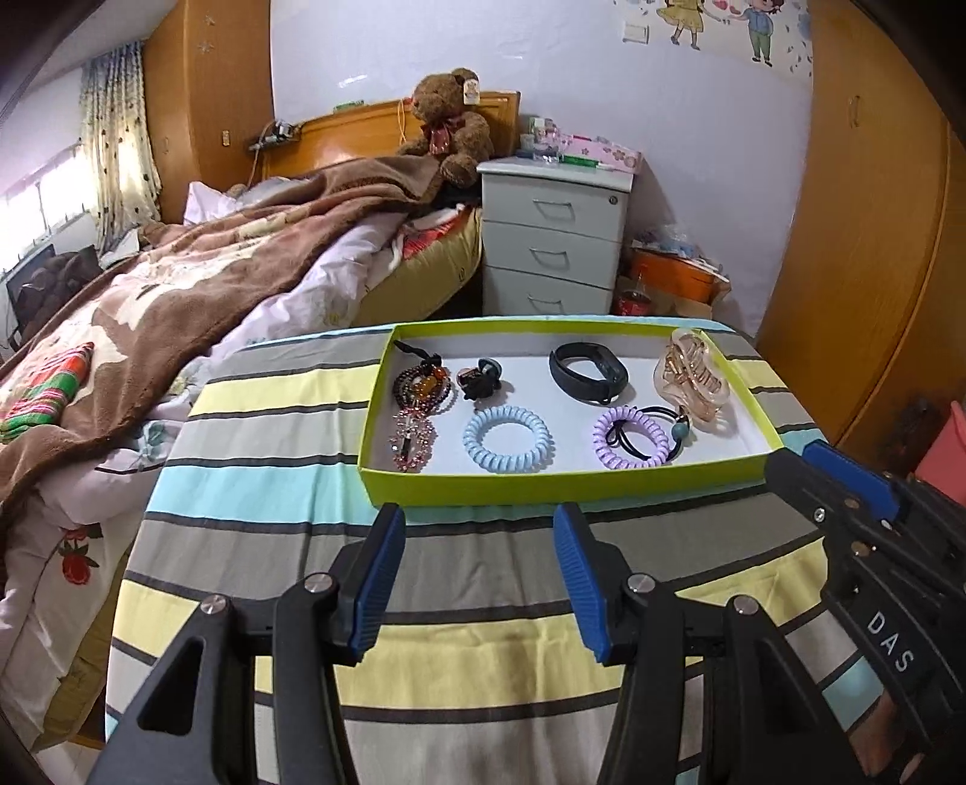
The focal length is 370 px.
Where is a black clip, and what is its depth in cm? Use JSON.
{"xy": [480, 380], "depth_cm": 25.3}
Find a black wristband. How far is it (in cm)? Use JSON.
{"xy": [587, 380], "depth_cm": 25.4}
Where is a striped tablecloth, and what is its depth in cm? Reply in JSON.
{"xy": [272, 483], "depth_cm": 21.0}
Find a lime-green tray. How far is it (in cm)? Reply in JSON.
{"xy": [562, 483], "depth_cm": 18.6}
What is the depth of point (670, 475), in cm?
18.7
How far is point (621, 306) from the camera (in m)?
1.005
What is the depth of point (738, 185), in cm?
84.2
